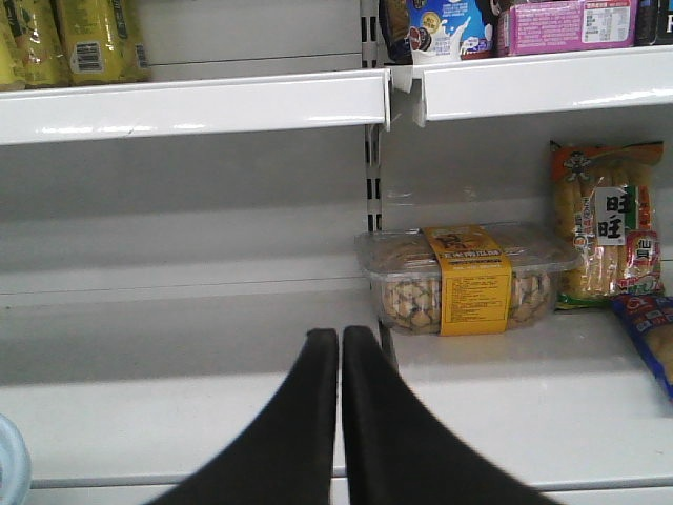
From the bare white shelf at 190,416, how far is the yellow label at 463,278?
0.305m

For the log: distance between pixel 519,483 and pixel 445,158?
0.640m

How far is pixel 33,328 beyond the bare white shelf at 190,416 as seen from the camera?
0.200m

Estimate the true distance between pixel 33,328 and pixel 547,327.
0.652m

